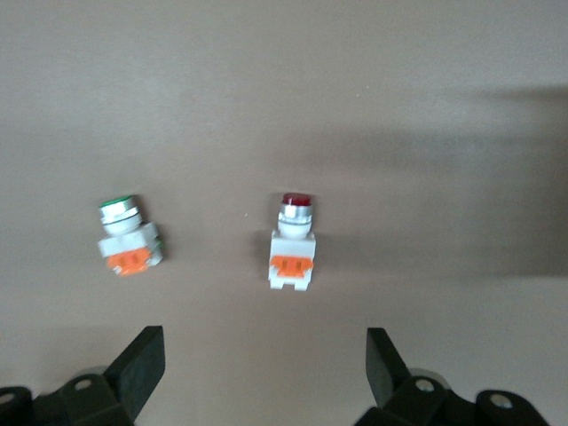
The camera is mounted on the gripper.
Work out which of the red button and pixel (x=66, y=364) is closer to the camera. The red button.
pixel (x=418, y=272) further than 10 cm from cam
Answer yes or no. Yes.
